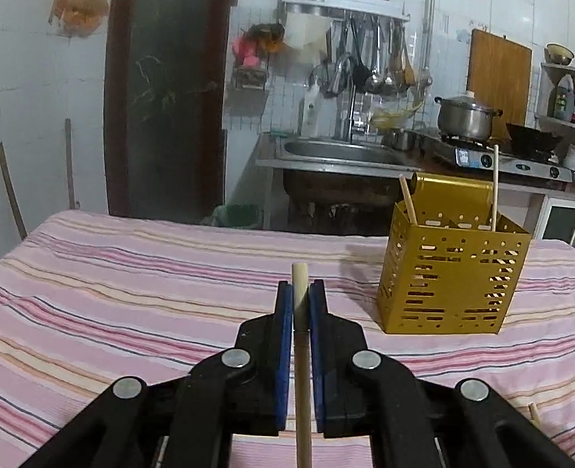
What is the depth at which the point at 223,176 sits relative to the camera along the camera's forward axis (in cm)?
168.4

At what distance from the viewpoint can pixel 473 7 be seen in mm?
1333

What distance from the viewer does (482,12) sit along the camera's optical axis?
134.3 centimetres

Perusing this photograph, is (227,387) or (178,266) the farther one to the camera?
(178,266)

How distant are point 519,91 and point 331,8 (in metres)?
1.137

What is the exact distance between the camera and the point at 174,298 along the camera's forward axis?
38.3 cm

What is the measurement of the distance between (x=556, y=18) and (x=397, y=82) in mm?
1274

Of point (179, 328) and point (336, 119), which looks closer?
point (179, 328)

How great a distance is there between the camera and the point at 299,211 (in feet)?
4.447

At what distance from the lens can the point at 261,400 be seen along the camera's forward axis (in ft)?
0.227

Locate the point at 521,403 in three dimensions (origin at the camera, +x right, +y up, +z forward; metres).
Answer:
(0.223, -0.170, 0.252)

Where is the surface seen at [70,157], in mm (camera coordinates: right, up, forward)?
(-1171, 388, 1577)

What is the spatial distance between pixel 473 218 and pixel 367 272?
0.164 metres

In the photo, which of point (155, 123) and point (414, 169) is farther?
point (155, 123)

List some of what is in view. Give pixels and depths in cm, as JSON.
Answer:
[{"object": "yellow holder", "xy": [452, 282], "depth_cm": 33.7}, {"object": "striped tablecloth", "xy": [102, 299], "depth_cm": 35.6}]

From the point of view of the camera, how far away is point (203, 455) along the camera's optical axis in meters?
0.050

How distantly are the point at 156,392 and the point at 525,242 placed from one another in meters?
0.378

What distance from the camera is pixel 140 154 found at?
1639 millimetres
